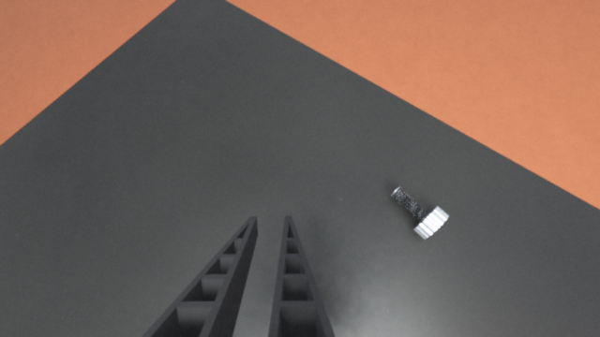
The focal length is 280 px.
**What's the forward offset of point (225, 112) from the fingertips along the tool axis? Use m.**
Still 0.14 m.

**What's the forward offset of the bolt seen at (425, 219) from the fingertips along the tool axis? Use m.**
Still 0.04 m.

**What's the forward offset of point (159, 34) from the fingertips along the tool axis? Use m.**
Still 0.21 m.

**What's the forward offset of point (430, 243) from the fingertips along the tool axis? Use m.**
Still 0.05 m.

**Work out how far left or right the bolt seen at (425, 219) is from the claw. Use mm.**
That's 101 mm to the right.

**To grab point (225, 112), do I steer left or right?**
For point (225, 112), it's left.

